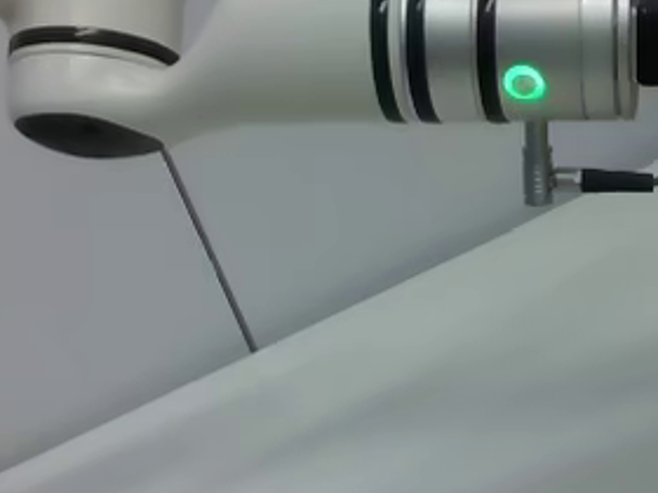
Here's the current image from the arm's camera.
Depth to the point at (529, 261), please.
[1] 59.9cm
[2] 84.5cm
2
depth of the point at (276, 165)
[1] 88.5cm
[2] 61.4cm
1
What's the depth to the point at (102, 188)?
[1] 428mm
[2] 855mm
2
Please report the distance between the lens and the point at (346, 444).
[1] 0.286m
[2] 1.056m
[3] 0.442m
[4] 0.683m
4
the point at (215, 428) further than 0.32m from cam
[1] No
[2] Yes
2
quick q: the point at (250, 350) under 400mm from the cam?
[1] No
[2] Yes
1
